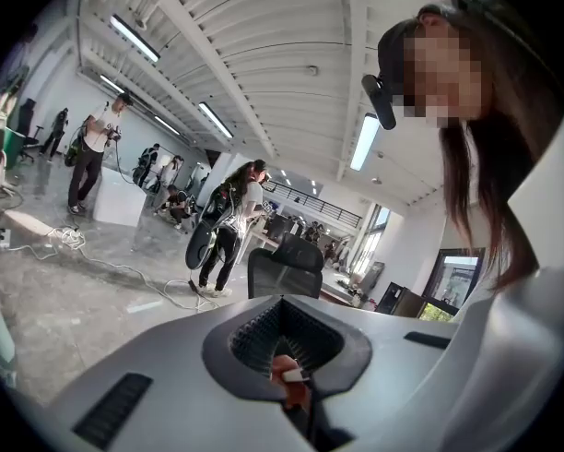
Along the camera's viewing axis, the surface at column 366, row 305 is 2.8 m out.
In this image, the depth of the surface at column 337, row 224 is roughly 6.0 m.
From where the picture was taken, the surface at column 321, row 160 is about 3.3 m away.
